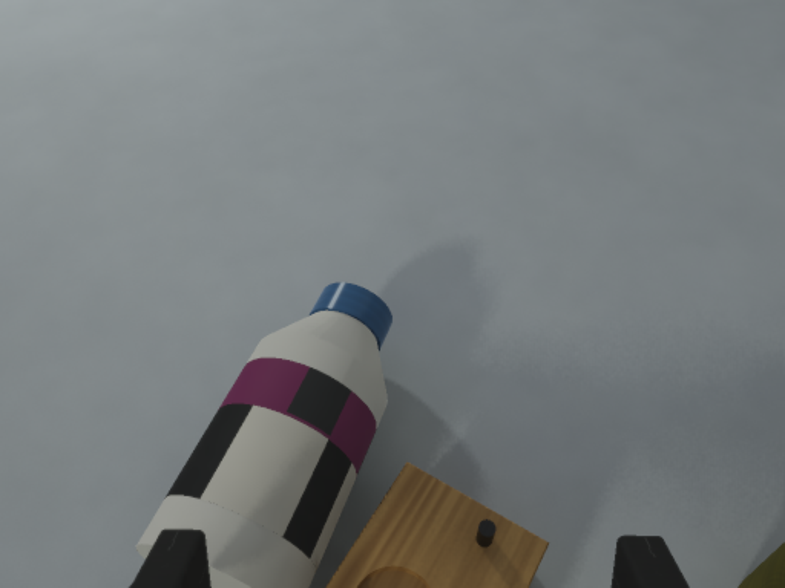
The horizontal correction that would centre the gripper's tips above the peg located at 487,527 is 29 millimetres.
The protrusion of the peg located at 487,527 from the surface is 9 millimetres.
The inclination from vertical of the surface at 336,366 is 65°.
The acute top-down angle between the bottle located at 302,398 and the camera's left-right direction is 69°.
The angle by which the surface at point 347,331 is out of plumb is 54°.
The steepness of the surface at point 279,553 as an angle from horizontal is 47°.
